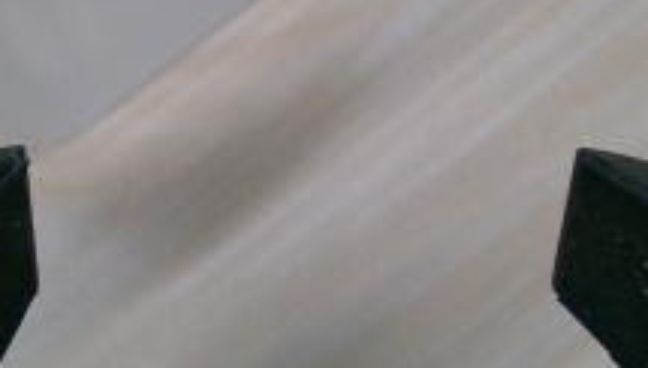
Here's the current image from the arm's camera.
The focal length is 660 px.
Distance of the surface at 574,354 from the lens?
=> About 16 centimetres.
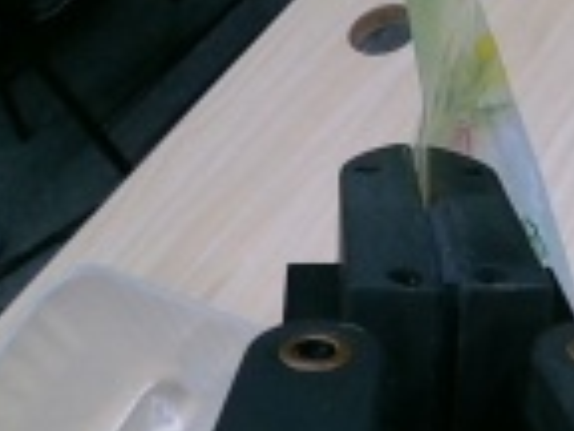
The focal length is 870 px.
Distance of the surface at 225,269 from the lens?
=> About 49 centimetres.
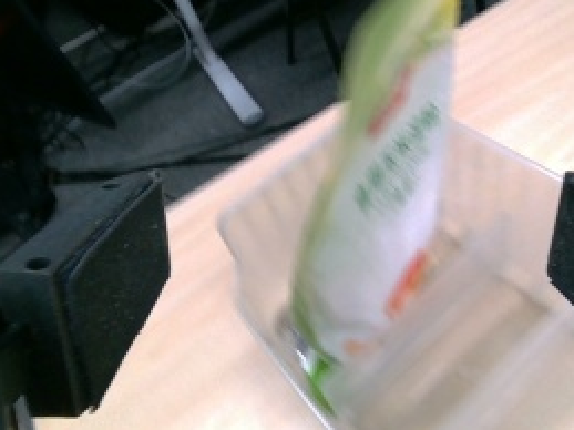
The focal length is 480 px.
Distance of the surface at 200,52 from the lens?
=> About 161 centimetres.
